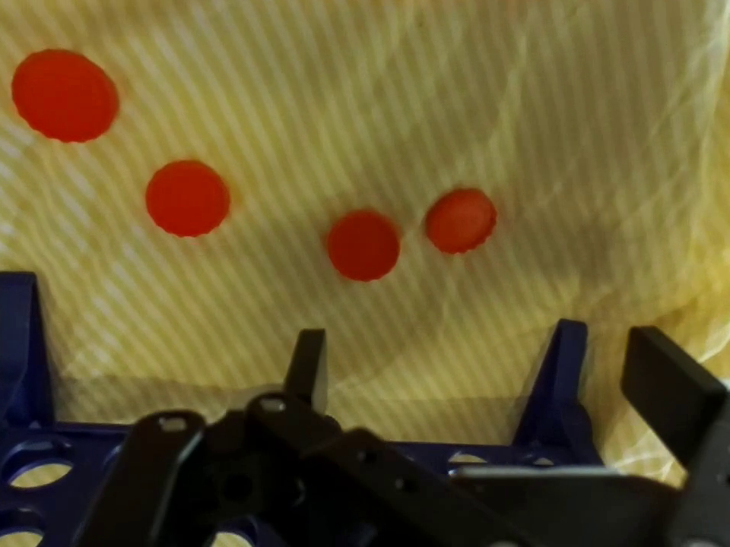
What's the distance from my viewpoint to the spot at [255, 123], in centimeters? About 22.0 cm from the camera.
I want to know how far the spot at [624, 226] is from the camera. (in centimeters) It's 23.6 cm away.
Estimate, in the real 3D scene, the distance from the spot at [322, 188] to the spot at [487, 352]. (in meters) Straight line: 0.121 m.
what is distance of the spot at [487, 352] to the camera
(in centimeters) I'd estimate 28.5 cm.
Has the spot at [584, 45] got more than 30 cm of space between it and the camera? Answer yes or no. no
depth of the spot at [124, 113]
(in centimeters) It's about 21.1 cm away.
